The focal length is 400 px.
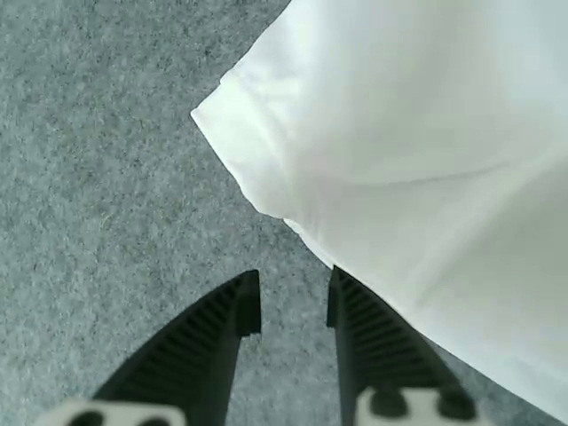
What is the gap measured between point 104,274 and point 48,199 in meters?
0.06

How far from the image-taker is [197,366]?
9.0cm

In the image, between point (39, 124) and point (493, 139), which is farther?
point (39, 124)

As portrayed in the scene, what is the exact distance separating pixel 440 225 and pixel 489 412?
0.244 feet

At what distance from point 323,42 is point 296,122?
0.04 metres

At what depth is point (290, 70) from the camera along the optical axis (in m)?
0.18

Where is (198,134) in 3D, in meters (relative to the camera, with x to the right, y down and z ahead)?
(-0.043, -0.041, 0.206)

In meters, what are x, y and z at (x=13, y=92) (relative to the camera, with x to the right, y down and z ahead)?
(-0.175, -0.079, 0.261)

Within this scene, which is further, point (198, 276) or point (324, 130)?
point (198, 276)

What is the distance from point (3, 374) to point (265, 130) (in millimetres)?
246

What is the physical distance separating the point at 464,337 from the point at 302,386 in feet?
0.25

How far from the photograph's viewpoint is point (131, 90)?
0.733 feet

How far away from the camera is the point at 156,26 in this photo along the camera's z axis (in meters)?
0.22

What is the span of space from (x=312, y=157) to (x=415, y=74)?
52mm

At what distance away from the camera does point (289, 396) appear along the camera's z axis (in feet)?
0.61

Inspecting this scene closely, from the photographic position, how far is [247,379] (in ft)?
0.64

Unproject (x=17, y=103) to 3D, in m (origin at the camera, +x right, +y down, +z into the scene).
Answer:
(-0.172, -0.071, 0.259)

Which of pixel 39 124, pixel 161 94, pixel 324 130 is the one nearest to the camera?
pixel 324 130

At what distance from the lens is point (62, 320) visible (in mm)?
244

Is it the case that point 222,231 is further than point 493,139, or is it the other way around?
point 222,231

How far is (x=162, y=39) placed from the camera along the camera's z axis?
21.5 centimetres

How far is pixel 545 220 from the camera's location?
0.460 feet

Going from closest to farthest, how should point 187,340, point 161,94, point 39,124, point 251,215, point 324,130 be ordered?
1. point 187,340
2. point 324,130
3. point 251,215
4. point 161,94
5. point 39,124
